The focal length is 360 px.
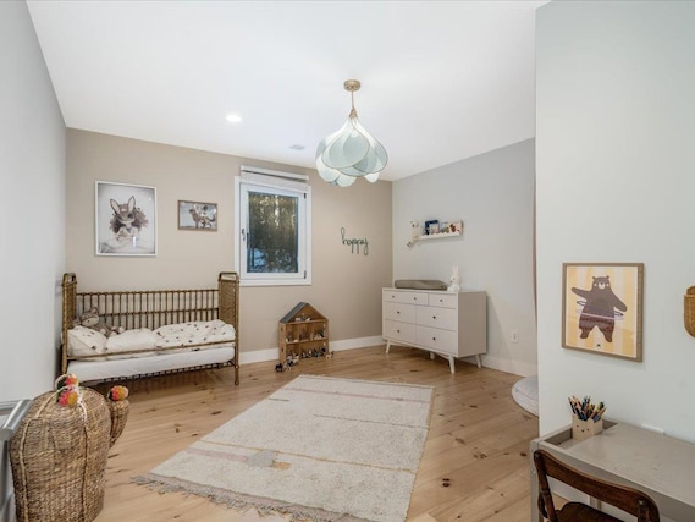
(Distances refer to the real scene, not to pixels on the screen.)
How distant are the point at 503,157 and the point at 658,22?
2543 millimetres

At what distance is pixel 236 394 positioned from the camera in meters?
3.29

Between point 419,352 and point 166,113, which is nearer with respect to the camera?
point 166,113

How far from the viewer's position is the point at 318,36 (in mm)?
2086

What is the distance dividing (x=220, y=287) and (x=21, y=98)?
2.56m

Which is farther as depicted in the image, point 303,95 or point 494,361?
point 494,361

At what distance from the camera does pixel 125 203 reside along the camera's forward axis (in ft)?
12.2

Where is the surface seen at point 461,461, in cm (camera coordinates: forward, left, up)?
(213, -67, -118)

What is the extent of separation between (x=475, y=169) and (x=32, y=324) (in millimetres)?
4225

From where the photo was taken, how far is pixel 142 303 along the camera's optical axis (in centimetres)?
374

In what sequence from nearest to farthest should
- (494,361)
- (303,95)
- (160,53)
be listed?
1. (160,53)
2. (303,95)
3. (494,361)

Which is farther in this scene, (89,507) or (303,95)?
(303,95)

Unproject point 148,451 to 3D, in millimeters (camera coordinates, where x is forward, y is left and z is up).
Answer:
(2257, 1234, -1181)

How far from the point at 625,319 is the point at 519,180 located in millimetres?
2581

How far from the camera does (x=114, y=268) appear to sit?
3643 millimetres

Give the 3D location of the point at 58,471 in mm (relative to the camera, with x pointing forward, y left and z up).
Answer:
(1485, 1177, -854)

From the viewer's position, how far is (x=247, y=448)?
228cm

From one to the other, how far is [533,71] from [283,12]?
1.65 m

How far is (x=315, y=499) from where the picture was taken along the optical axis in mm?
1771

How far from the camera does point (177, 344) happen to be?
321 cm

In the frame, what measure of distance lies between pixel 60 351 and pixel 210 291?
142cm

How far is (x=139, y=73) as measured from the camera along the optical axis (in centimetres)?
251

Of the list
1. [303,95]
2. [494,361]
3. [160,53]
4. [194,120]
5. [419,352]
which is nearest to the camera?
[160,53]
